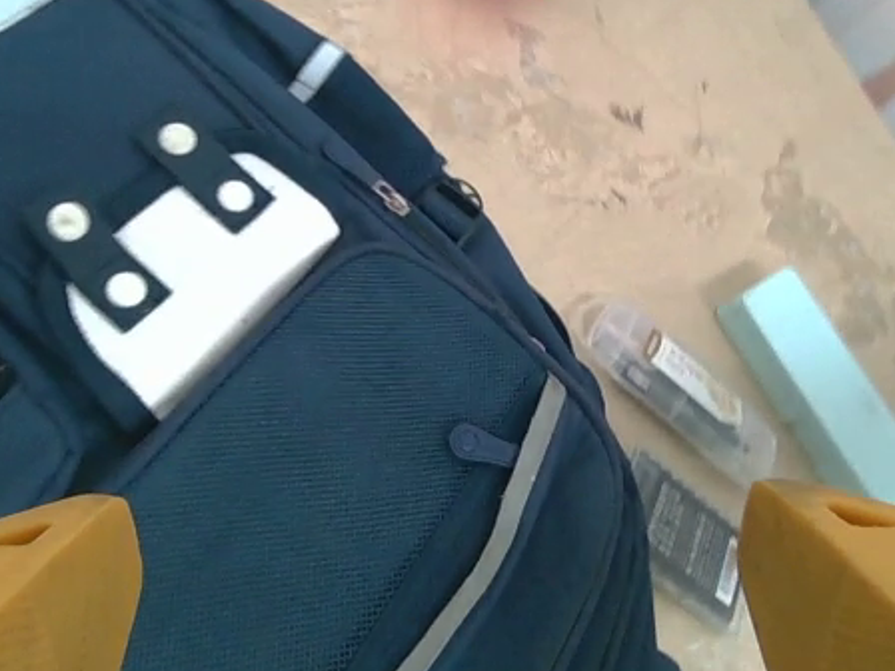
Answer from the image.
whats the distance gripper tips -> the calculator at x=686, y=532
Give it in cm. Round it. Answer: Distance is 36 centimetres.
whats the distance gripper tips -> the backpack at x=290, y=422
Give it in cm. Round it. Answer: Distance is 21 centimetres.
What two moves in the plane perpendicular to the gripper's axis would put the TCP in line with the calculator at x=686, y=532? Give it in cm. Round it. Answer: Go 13 centimetres to the right and 25 centimetres down.
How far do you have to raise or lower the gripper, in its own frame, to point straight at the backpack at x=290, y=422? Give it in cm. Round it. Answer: For the arm to point straight at the backpack at x=290, y=422, its up/down shift in the end effector's frame is 12 centimetres down.
